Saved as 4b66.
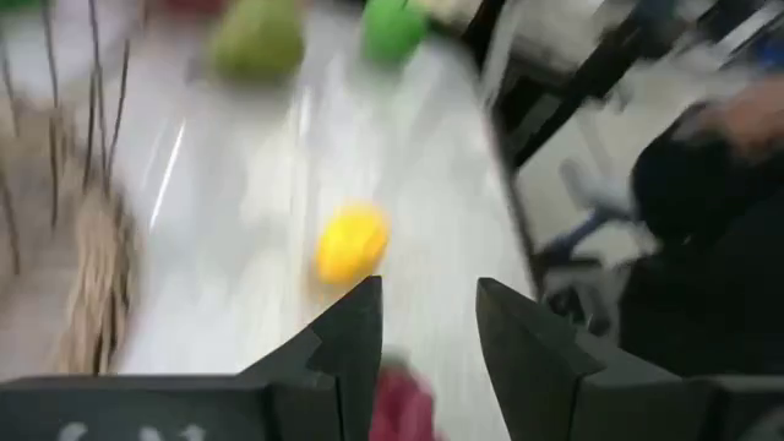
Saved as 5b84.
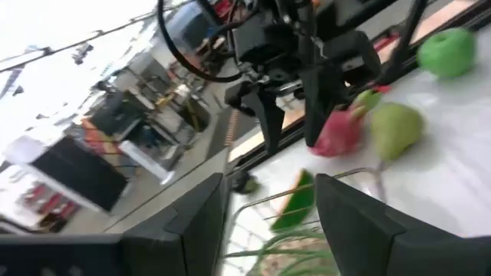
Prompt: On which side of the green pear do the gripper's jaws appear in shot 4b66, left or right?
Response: right

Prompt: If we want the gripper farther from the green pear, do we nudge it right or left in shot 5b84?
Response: left

